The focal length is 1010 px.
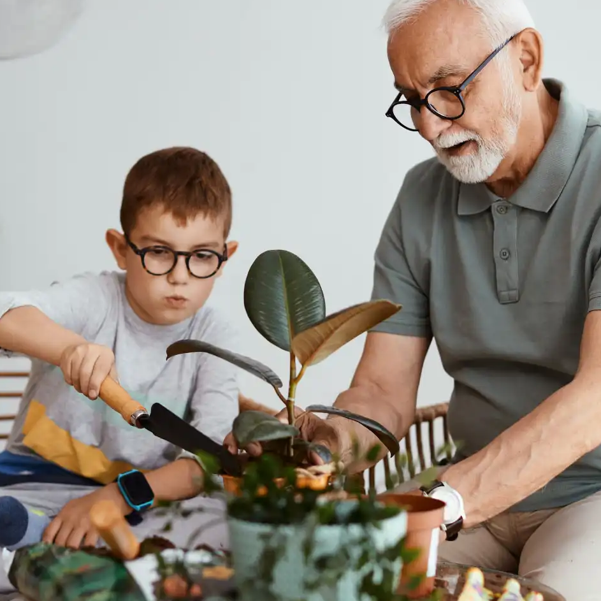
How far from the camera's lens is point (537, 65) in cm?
161

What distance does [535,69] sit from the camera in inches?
63.5

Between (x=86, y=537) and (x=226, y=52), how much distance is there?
251cm

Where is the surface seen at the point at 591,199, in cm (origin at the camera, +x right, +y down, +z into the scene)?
(45, -16, 156)

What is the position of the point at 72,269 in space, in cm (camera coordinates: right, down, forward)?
(-83, -11, 368)

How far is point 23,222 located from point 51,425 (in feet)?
6.83

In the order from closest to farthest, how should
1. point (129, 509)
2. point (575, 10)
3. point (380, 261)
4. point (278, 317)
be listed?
1. point (278, 317)
2. point (129, 509)
3. point (380, 261)
4. point (575, 10)

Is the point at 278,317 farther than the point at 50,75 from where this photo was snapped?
No

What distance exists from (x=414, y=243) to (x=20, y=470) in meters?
0.79

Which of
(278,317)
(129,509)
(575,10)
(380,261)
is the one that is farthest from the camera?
(575,10)

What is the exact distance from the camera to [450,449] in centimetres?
90

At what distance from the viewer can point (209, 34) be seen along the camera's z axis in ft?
12.0

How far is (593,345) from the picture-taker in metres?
1.40

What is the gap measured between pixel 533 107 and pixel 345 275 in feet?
6.61

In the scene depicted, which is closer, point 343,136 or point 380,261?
point 380,261

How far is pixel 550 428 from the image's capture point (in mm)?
1323

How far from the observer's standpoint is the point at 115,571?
2.95ft

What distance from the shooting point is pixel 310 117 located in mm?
3641

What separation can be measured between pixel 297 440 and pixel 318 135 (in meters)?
2.72

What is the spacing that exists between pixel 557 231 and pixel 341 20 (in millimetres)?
2232

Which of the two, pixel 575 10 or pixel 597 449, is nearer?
pixel 597 449

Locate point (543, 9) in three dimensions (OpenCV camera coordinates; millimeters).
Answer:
(853, -1023, 3546)

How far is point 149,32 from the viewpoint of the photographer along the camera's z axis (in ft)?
12.0
